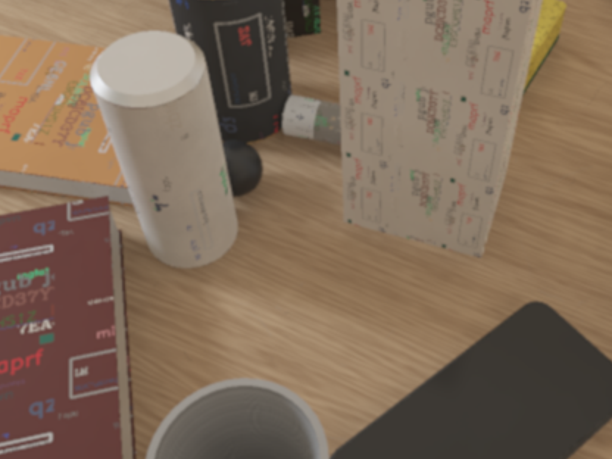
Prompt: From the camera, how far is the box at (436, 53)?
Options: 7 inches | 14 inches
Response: 14 inches

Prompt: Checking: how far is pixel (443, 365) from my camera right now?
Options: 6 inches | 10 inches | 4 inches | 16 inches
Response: 16 inches

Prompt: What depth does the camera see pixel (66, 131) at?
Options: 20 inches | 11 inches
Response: 20 inches

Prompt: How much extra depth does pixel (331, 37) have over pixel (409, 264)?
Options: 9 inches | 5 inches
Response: 5 inches

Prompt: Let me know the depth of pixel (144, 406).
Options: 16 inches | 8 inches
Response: 16 inches

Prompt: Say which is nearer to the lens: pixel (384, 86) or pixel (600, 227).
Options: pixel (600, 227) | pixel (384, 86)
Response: pixel (384, 86)

